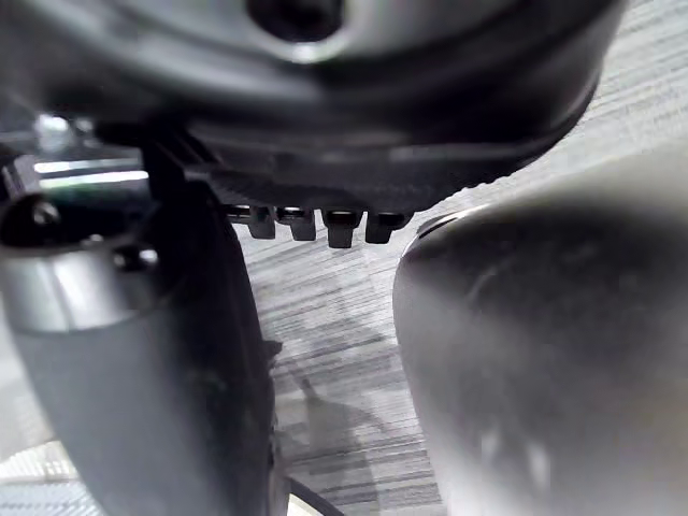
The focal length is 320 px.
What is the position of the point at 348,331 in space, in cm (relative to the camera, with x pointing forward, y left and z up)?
(60.9, 0.2, -13.0)

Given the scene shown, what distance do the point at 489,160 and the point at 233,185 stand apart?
0.051 m

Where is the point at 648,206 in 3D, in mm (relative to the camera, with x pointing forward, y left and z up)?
(94, -87, 16)

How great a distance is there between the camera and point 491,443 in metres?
0.133

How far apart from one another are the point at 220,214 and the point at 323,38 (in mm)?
33

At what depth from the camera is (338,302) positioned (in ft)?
2.021

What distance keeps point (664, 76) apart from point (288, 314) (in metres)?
0.739

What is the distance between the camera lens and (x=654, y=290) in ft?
0.243

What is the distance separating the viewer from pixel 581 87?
0.078 meters

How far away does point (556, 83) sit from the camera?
6.2cm

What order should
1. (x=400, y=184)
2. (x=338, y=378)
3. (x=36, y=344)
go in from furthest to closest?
(x=338, y=378)
(x=400, y=184)
(x=36, y=344)

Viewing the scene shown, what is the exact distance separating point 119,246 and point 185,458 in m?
0.038

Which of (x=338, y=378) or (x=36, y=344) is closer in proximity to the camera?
(x=36, y=344)

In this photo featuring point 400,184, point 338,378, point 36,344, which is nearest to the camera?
point 36,344

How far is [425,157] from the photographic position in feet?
0.197

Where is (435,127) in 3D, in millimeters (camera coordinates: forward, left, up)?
(56, -15, 23)

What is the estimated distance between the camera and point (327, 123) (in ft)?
0.165

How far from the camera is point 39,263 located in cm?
4.0

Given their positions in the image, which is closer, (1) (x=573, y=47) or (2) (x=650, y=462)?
(1) (x=573, y=47)

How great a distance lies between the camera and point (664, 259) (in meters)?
0.077

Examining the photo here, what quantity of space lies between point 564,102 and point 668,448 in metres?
0.091

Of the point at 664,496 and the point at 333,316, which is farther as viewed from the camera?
the point at 333,316
